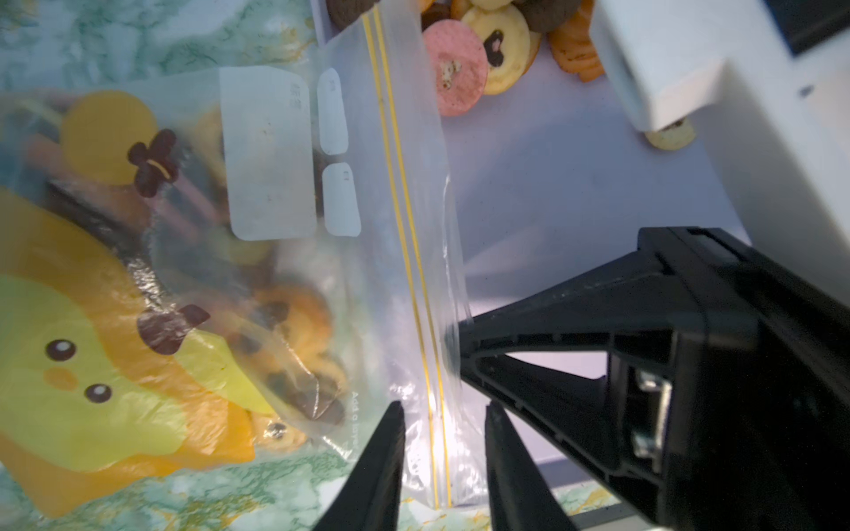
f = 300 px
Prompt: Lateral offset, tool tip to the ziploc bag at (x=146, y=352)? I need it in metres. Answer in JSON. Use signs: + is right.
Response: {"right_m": -0.114}

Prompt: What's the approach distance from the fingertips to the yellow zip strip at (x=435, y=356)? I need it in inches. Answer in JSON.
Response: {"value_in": 0.7}

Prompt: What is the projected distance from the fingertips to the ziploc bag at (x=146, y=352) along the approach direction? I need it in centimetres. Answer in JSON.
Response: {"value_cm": 2.4}

